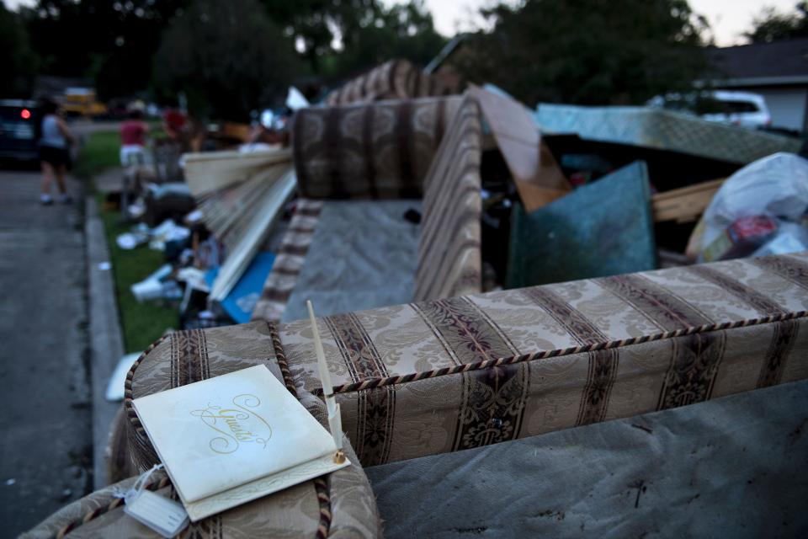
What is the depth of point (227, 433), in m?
0.852
